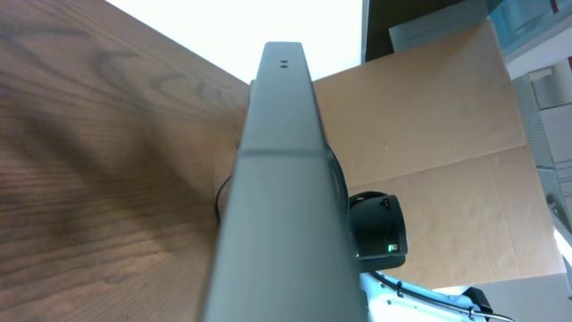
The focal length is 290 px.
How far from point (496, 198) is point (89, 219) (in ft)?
3.58

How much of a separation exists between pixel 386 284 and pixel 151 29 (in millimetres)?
517

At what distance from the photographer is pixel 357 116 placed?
103.6 cm

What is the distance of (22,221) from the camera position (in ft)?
0.76

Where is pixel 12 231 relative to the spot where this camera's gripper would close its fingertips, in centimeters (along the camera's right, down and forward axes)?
(-21.3, 2.0, 12.8)

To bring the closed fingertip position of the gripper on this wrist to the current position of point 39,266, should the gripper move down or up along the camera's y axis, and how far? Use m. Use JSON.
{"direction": "down", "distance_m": 0.052}

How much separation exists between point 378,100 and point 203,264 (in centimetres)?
81.2

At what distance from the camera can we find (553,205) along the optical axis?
119.35 inches

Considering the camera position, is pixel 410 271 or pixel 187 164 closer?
pixel 187 164

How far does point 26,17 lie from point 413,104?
0.98m

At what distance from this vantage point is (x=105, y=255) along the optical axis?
292mm

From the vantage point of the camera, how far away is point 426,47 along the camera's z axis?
0.96m

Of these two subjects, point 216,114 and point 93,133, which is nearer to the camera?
point 93,133

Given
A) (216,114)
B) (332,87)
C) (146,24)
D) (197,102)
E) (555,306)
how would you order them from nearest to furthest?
(146,24) < (197,102) < (216,114) < (332,87) < (555,306)

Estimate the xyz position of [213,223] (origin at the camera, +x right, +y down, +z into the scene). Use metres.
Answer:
(-0.132, 0.107, 0.507)

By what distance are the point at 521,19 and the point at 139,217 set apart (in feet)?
13.23

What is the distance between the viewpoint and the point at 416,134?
988 millimetres

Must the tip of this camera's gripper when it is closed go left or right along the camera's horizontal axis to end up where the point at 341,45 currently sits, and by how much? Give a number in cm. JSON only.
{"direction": "right", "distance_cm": 15.0}

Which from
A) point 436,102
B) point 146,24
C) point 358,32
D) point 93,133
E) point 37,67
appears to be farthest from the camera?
point 436,102

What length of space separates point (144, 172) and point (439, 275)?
3.283 feet

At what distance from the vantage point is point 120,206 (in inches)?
12.85

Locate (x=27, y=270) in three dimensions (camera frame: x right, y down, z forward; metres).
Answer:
(-0.205, 0.085, 0.226)

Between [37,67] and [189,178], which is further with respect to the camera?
[189,178]

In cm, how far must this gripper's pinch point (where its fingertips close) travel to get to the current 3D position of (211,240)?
42.3

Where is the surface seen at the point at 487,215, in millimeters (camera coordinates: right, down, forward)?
(653, 176, 945)

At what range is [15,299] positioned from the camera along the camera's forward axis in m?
0.21

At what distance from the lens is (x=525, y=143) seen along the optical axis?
90.3cm
